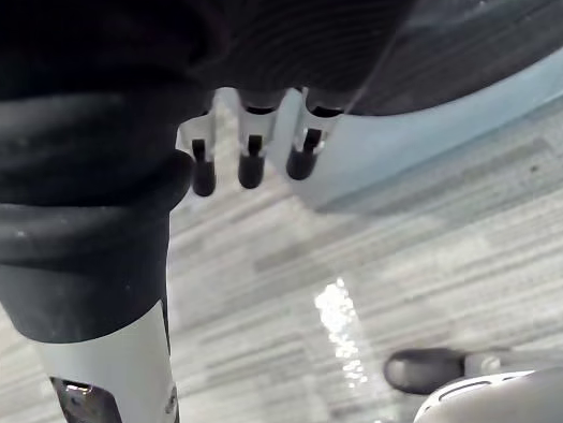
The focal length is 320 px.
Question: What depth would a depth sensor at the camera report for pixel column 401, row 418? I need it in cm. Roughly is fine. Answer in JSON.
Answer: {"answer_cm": 54}

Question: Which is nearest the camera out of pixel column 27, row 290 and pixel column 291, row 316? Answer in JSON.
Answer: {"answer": "pixel column 27, row 290"}

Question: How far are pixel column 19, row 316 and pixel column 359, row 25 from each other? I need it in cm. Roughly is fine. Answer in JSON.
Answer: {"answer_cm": 9}

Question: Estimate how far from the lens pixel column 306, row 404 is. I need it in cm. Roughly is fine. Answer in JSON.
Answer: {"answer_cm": 59}

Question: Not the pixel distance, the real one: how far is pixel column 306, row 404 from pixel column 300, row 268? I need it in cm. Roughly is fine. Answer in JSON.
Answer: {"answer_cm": 24}

